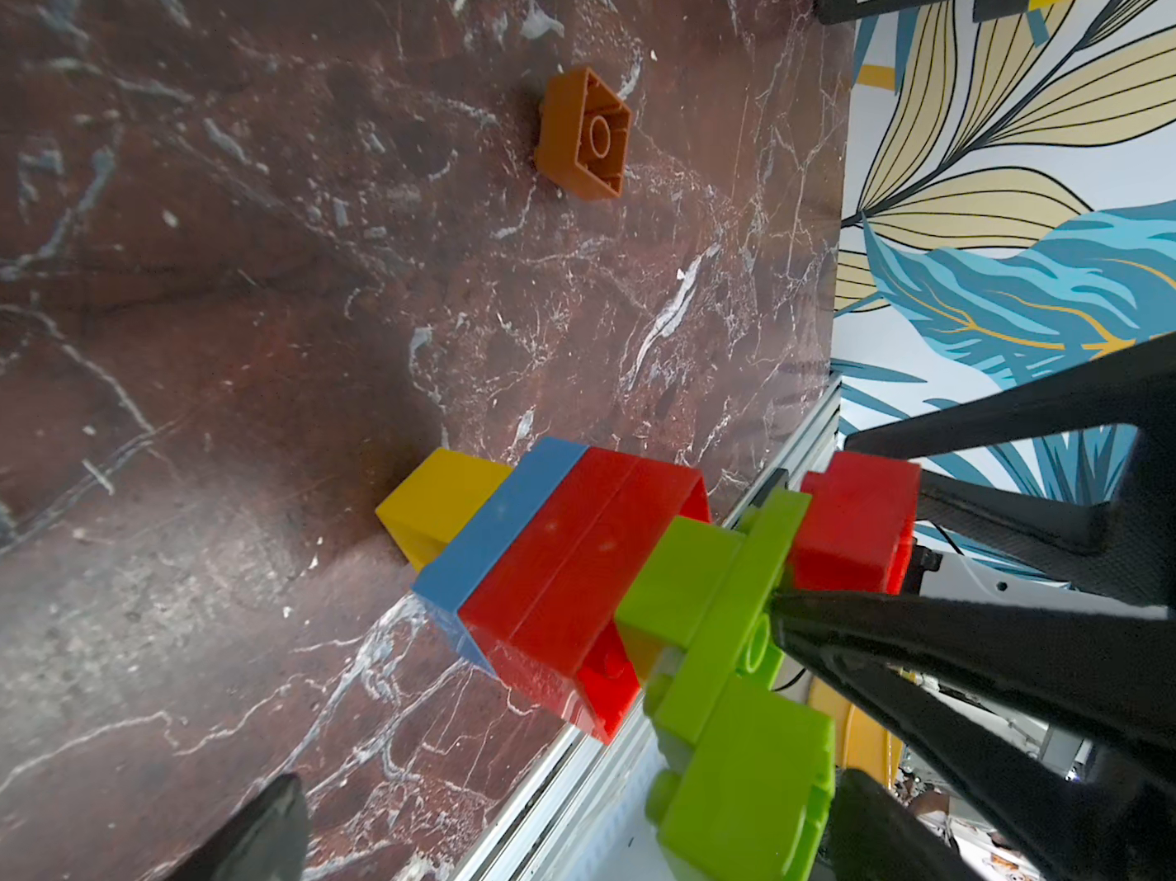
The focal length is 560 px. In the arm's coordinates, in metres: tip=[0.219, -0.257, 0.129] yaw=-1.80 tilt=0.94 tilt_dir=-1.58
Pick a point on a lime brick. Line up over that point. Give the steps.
Lime brick: at (747, 808)
Where the gripper would land: (252, 596)
Offset right in the picture ~ 0.017 m
Offset up in the picture ~ -0.001 m
Picture right, in the arm's axes = (cos(yaw), sin(yaw)) = (cos(-1.80), sin(-1.80)) = (-0.227, -0.974)
Picture up, in the arm's axes = (-sin(yaw), cos(yaw)) = (0.974, -0.227)
Move = offset right * picture right + offset up * picture up = 0.017 * (-0.227, -0.974) + (-0.001) * (0.974, -0.227) = (-0.005, -0.016) m
New position = tip + move = (0.219, -0.257) + (-0.005, -0.016) = (0.214, -0.273) m
Distance to move = sqrt((-0.005)**2 + (-0.016)**2) = 0.017 m
Lined up before the move (within 0.02 m)? 0.017 < 0.02, so yes
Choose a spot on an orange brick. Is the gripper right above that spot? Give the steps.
Orange brick: at (583, 132)
Where the gripper would land: (252, 596)
Offset right in the picture ~ 0.130 m
Offset up in the picture ~ 0.134 m
Picture right, in the arm's axes = (cos(yaw), sin(yaw)) = (cos(-1.80), sin(-1.80)) = (-0.227, -0.974)
Picture up, in the arm's axes = (-sin(yaw), cos(yaw)) = (0.974, -0.227)
Move = offset right * picture right + offset up * picture up = 0.130 * (-0.227, -0.974) + 0.134 * (0.974, -0.227) = (0.101, -0.157) m
New position = tip + move = (0.219, -0.257) + (0.101, -0.157) = (0.320, -0.414) m
Distance to move = sqrt(0.101**2 + (-0.157)**2) = 0.187 m
Lined up (within 0.02 m)? 0.187 >= 0.02, so no
